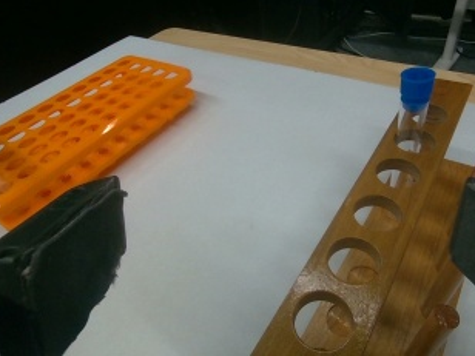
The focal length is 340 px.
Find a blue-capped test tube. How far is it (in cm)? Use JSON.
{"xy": [417, 76], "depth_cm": 16.8}
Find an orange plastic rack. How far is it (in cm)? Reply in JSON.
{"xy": [56, 147], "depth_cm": 31.1}
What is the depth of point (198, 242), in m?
0.267
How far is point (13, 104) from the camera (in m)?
0.498
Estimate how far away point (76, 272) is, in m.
0.065
